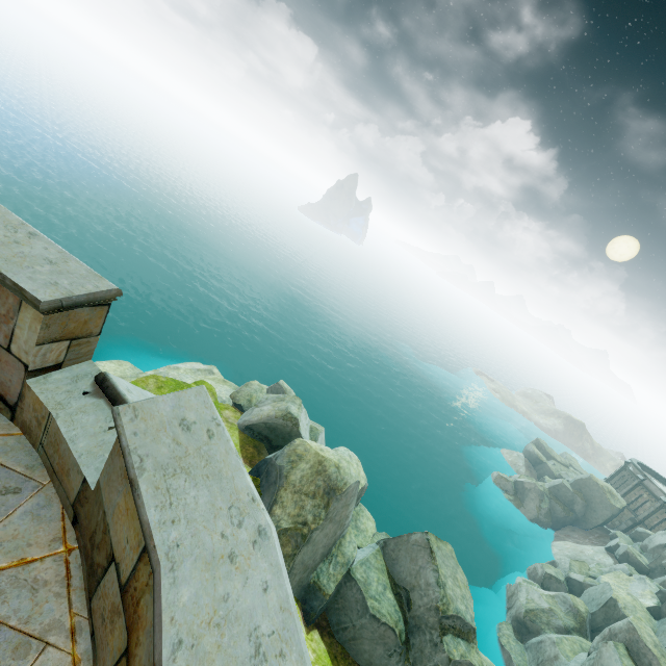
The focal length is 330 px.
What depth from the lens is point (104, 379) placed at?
3363 millimetres

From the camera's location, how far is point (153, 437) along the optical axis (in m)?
2.22

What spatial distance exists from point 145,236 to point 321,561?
65952 mm

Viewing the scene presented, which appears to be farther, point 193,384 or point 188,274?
point 188,274

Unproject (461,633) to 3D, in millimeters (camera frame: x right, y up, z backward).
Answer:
(5533, -12925, -14336)

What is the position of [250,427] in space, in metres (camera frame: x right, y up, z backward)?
(-4.82, -5.49, -19.41)

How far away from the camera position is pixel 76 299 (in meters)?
2.92

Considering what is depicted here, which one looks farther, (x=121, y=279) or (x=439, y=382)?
(x=439, y=382)

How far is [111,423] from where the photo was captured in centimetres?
312

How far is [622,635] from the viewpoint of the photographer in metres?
19.6

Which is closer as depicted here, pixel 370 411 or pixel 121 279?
pixel 121 279

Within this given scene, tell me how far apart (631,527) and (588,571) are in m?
16.7

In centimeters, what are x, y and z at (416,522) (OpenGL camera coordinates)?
(1190, -2698, -4731)

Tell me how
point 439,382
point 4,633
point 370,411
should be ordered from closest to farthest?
point 4,633
point 370,411
point 439,382

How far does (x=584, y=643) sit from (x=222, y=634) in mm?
34639

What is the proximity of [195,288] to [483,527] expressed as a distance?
2286 inches

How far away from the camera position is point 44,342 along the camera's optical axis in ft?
9.76

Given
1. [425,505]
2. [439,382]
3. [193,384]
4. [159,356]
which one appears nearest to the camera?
[193,384]

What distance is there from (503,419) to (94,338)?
8157 cm

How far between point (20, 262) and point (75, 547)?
8.04ft

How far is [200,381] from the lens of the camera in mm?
18781

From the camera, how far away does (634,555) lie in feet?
111

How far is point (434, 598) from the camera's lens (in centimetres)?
1442
